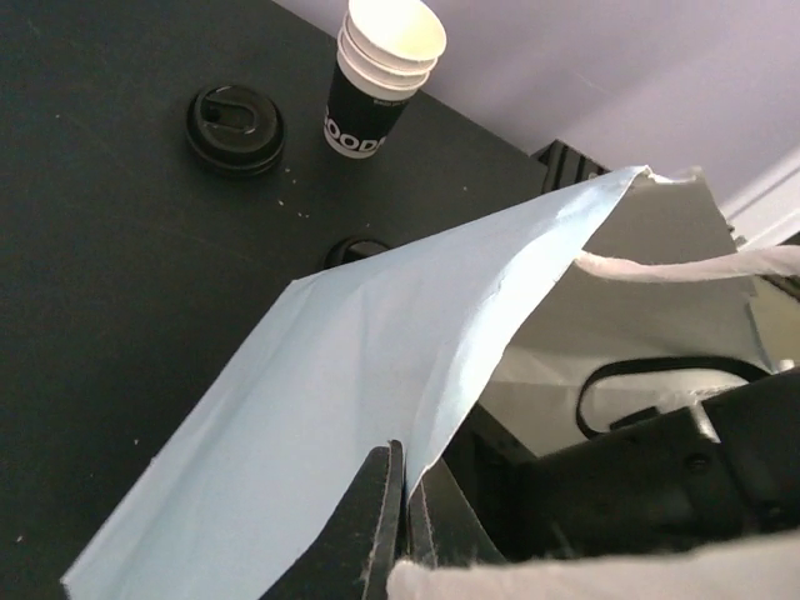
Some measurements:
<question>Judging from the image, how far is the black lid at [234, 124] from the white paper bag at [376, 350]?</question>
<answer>0.369 m</answer>
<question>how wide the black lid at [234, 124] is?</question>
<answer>0.083 m</answer>
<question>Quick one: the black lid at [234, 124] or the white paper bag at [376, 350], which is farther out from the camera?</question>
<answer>the black lid</answer>
